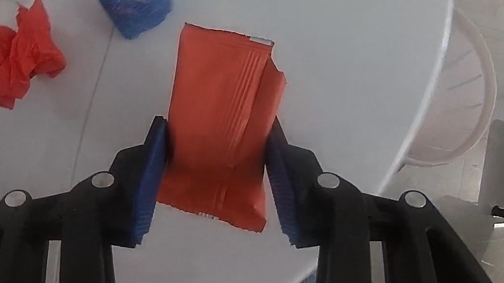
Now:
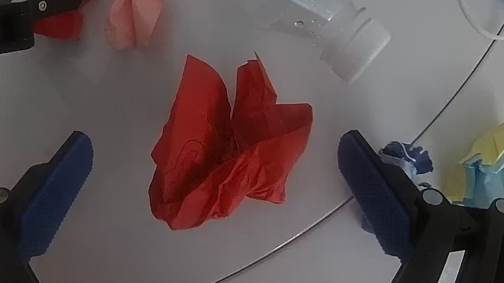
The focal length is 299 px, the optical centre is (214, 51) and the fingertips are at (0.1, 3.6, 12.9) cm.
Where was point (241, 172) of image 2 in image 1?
[17, 47]
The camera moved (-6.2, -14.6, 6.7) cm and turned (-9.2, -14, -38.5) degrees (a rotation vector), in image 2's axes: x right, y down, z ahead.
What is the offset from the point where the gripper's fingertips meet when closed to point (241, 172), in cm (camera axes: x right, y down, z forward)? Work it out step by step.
Match in image 1: (17, 47)
Lens distortion: too large to triangulate
Estimated depth: about 11.6 cm
Right of the camera: about 1.1 cm
Down from the camera: about 5.0 cm
From the fingertips = (right, down, depth) - fingertips = (1.1, 5.0, 11.6) - (0.1, 3.6, 12.9) = (1.0, 1.4, -1.3) cm
Between the fingers? yes
